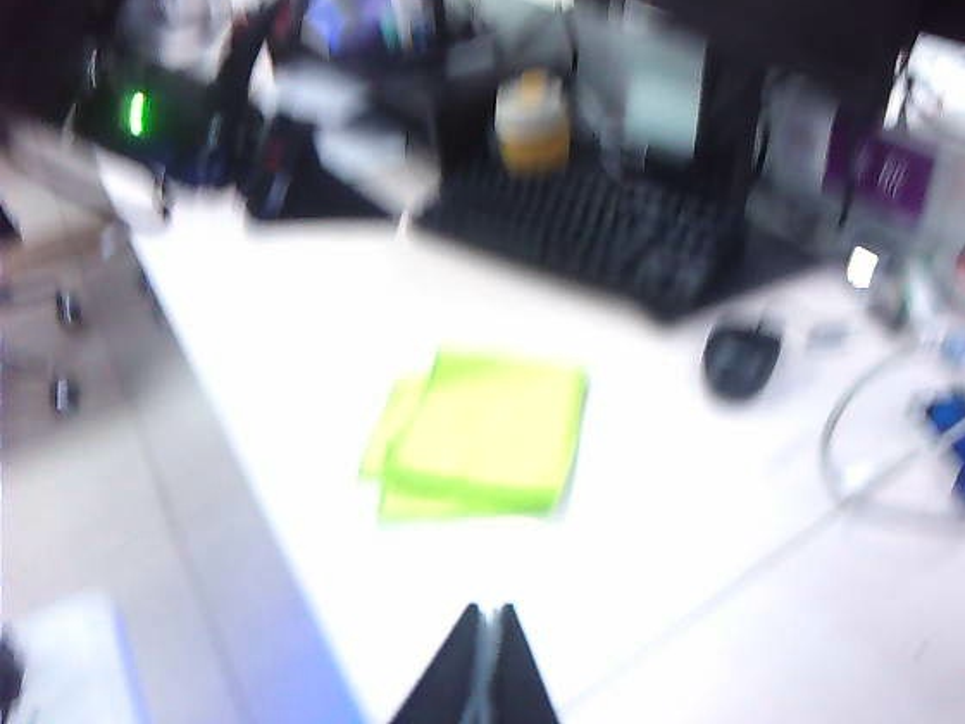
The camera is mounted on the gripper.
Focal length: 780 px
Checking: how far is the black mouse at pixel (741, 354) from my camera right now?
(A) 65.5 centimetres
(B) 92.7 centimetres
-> A
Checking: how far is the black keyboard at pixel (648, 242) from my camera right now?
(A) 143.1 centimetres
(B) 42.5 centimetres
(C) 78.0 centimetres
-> C
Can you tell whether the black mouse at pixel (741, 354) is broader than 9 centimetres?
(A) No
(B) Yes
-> A
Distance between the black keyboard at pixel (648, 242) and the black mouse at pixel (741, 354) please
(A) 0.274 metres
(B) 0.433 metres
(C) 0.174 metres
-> C
